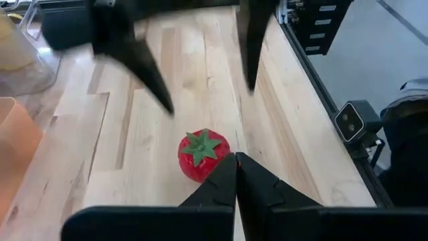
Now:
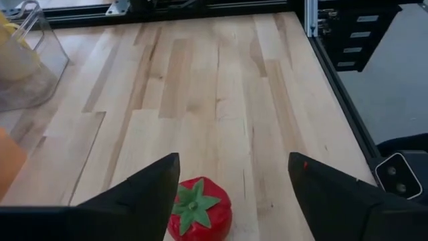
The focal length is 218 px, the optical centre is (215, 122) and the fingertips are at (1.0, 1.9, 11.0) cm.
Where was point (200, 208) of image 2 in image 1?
[208, 148]
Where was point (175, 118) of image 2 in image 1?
[174, 93]
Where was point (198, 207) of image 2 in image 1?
[206, 148]
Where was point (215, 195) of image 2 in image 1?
[217, 138]
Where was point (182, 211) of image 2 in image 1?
[194, 151]
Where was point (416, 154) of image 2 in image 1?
[360, 102]
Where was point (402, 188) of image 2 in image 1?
[352, 128]
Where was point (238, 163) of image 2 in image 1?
[230, 124]
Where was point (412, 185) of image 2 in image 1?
[358, 124]
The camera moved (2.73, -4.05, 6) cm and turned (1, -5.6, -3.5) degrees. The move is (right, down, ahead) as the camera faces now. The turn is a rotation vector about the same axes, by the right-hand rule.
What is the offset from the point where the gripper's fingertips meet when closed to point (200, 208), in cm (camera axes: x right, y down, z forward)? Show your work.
Match in image 1: (208, 148)
Lens distortion: small
With the camera's turn undone = (208, 148) rotated by (-1, 5.6, 3.5) degrees = (228, 152)
Parallax in y = 152 − 208 = -56 px
Pixels from centre = 152 − 122 = 30 px
Depth = (focal length × move down − pixels from centre × move ahead) ÷ parallax = (218 × (-4.05) − 30 × 6) ÷ (-56) = (-882.9 − 180) ÷ (-56) = -1062.9 ÷ (-56) = 19.0 cm
Right of the camera = (x − centre x) × depth ÷ focal length = (200 − 215) × 19.0 ÷ 218 = -1.3 cm
Down from the camera = (y − centre y) × depth ÷ focal length = (208 − 122) × 19.0 ÷ 218 = 7.5 cm
Offset = (right, down, depth) − fingertips = (-1.3, 7.5, 19.0) − (1.0, 1.9, 11.0) = (-2.3, 5.6, 8.0) cm
Is that point where the fingertips would close? no
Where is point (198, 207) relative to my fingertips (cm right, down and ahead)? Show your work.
Match in image 1: (206, 148)
Lens distortion: small
With the camera's turn undone = (206, 148) rotated by (-1, 5.6, 3.5) degrees = (226, 152)
Parallax in y = 152 − 207 = -55 px
Pixels from centre = 152 − 122 = 30 px
Depth = (focal length × move down − pixels from centre × move ahead) ÷ parallax = (218 × (-4.05) − 30 × 6) ÷ (-55) = (-882.9 − 180) ÷ (-55) = -1062.9 ÷ (-55) = 19.3 cm
Right of the camera = (x − centre x) × depth ÷ focal length = (198 − 215) × 19.3 ÷ 218 = -1.5 cm
Down from the camera = (y − centre y) × depth ÷ focal length = (207 − 122) × 19.3 ÷ 218 = 7.5 cm
Offset = (right, down, depth) − fingertips = (-1.5, 7.5, 19.3) − (1.0, 1.9, 11.0) = (-2.5, 5.6, 8.3) cm
Is that point where the fingertips would close? no
